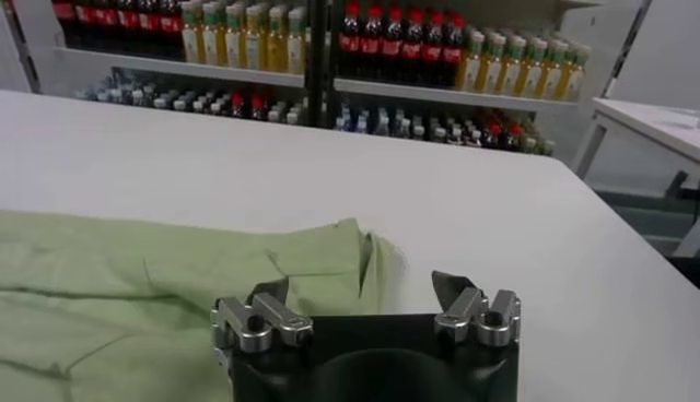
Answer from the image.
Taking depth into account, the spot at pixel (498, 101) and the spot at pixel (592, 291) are 42.2 inches apart.
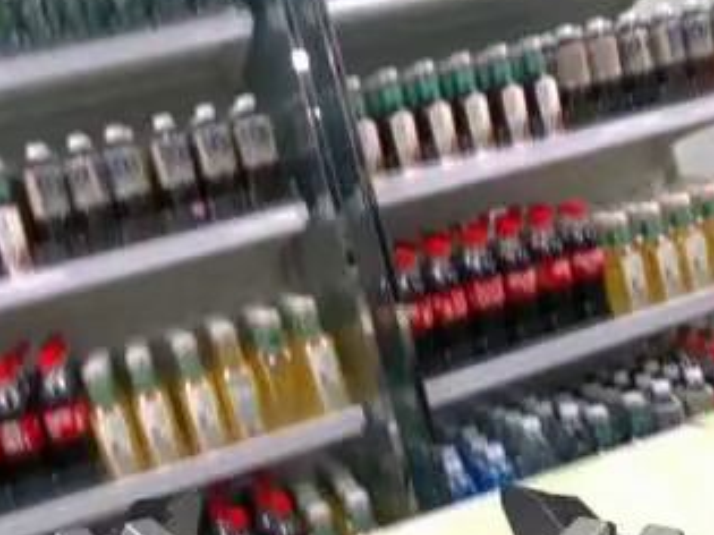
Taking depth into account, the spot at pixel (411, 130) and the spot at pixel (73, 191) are 23.4 inches apart.
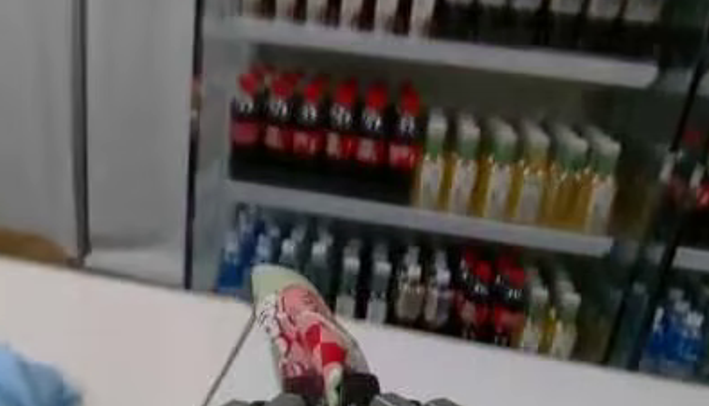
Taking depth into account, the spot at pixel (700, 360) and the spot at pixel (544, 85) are 29.1 inches apart.
